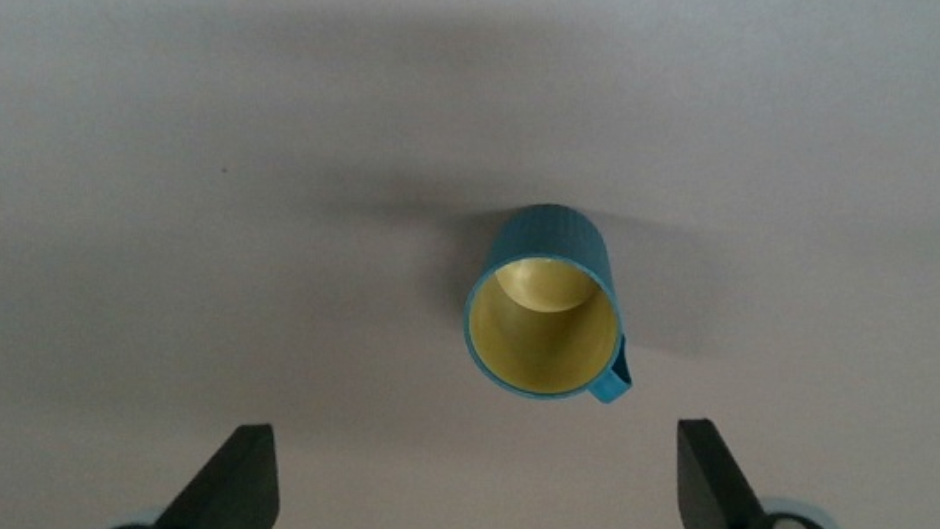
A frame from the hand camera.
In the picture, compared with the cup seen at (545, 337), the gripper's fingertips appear lower.
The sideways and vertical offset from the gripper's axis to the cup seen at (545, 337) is 3 cm to the right and 7 cm down.
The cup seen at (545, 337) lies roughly 26 cm from the fingertips.
